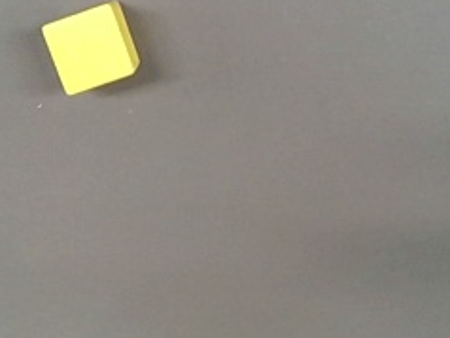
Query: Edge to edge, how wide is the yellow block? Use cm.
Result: 5.3
